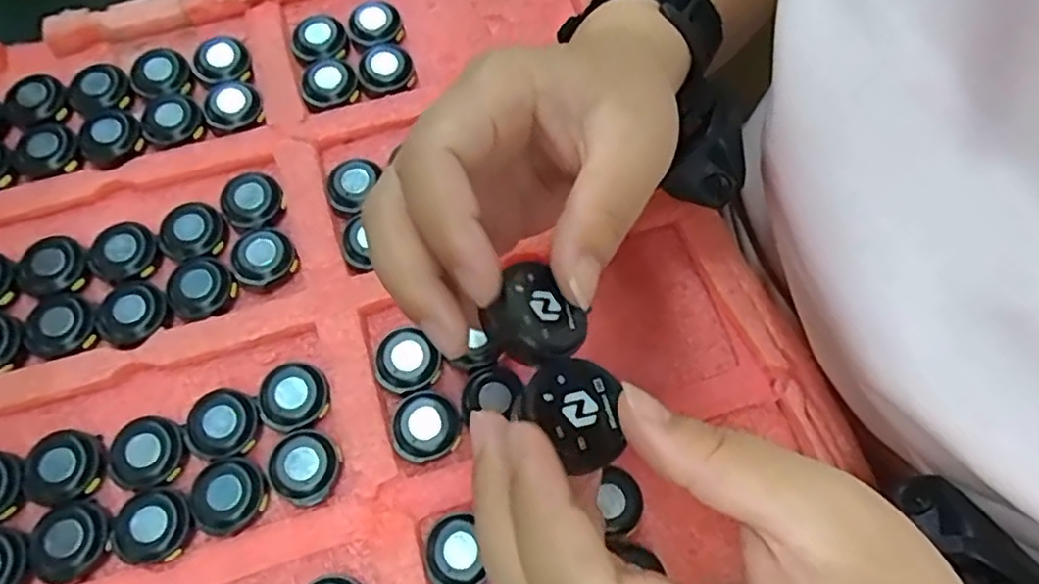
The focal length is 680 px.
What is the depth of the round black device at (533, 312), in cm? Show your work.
Opposite edges: (504, 269), (573, 354)
Physical size ≈ 3.0 cm
Size in the image = √((573 - 504)² + (354 - 269)²) = 109 px
Distance = focal length × physical size / size in the image = 680 × 3.0 / 109 = 18.7 cm
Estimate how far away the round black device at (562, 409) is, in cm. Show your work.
Opposite edges: (538, 368), (619, 455)
Physical size ≈ 3.1 cm
Size in the image = √((619 - 538)² + (455 - 368)²) = 119 px
Distance = focal length × physical size / size in the image = 680 × 3.1 / 119 = 17.7 cm
